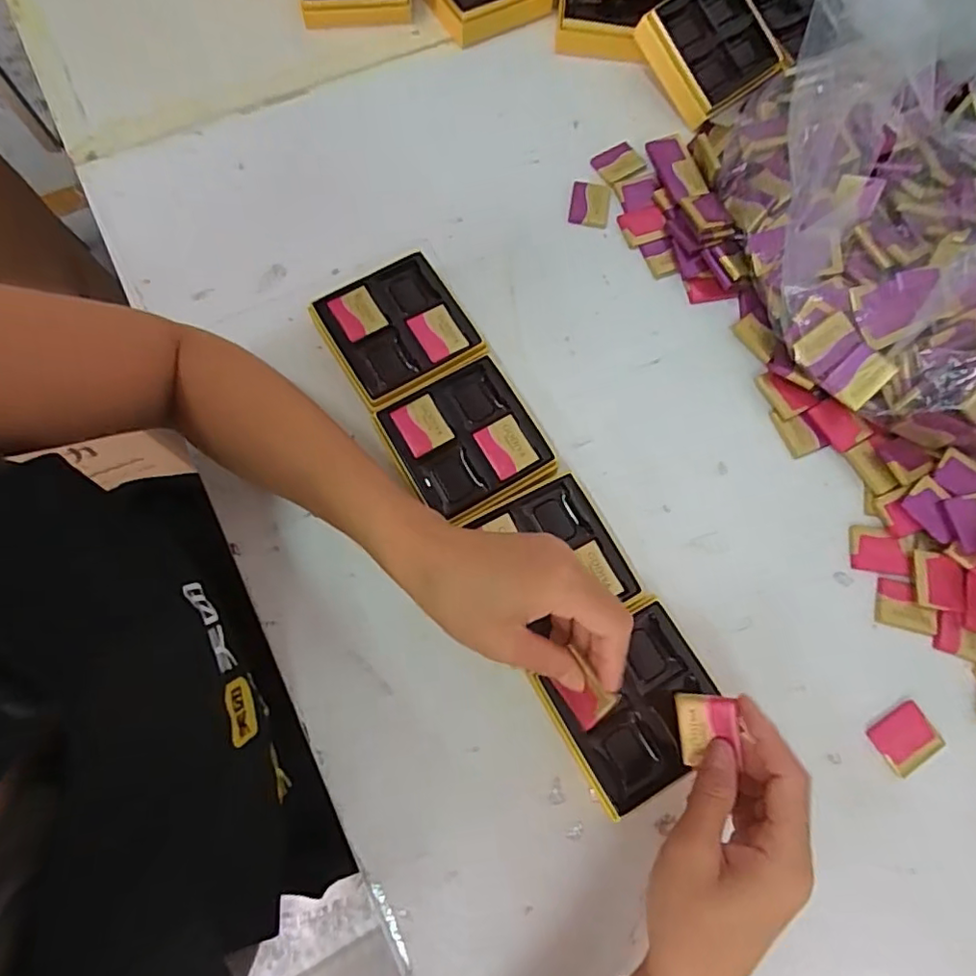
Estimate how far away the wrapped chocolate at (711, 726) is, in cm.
32.4
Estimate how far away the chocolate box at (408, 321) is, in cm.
43.4
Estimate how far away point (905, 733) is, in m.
0.374
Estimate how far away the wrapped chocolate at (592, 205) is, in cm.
49.1
